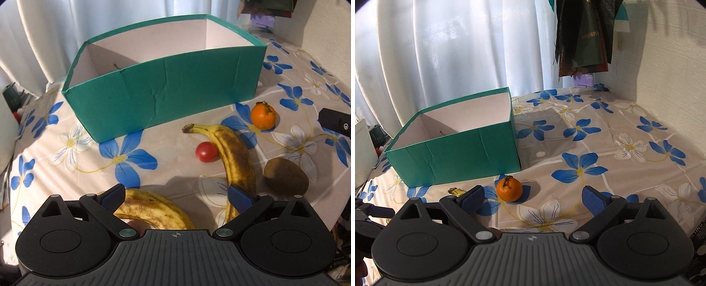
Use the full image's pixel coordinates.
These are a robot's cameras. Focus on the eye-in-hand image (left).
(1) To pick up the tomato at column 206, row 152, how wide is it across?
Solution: Approx. 1.1 inches.
